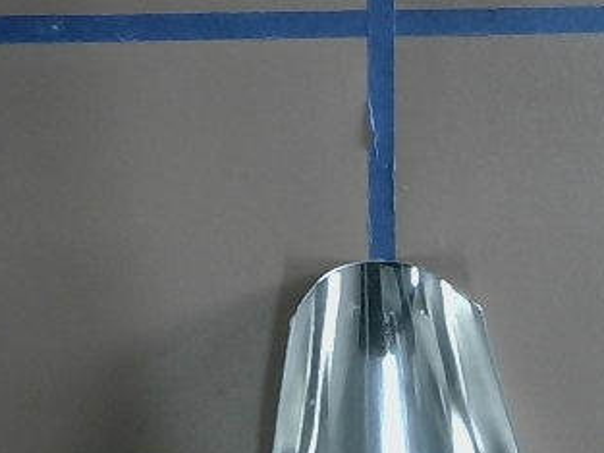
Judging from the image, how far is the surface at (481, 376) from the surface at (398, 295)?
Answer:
0.043 meters
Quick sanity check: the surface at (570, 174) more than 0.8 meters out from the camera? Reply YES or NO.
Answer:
NO
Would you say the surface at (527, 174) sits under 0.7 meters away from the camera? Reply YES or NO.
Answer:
YES
